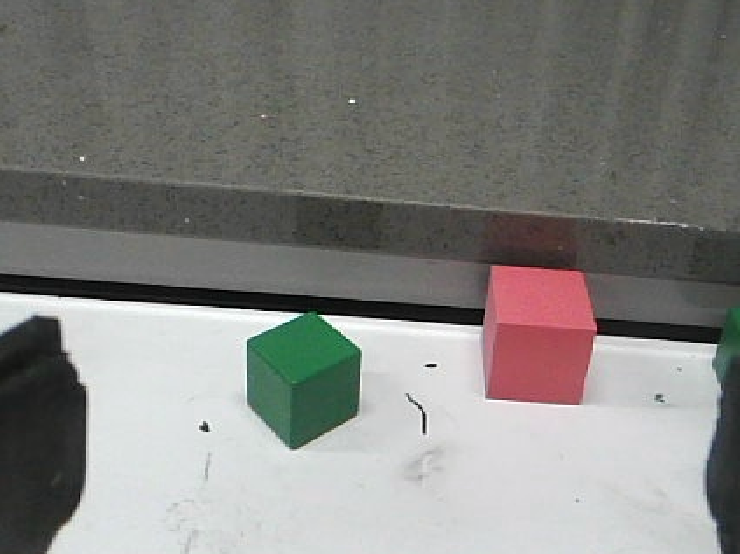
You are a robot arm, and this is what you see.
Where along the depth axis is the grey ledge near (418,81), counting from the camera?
27.8 inches
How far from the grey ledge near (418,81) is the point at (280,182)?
8.3 inches
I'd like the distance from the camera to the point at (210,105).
25.2 inches
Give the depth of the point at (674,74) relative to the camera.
30.0 inches
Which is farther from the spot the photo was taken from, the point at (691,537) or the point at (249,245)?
The point at (249,245)
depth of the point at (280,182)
21.8 inches
